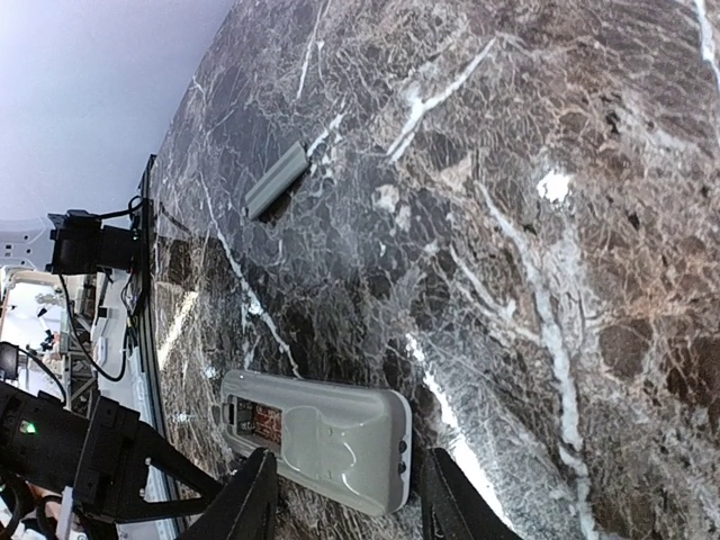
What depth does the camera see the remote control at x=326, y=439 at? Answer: ~0.135 m
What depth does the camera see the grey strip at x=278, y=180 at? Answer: ~0.225 m
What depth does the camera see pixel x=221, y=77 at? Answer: ~0.392 m
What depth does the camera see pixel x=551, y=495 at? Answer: ~0.092 m
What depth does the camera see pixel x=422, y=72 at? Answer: ~0.159 m
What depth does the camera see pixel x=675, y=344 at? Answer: ~0.075 m
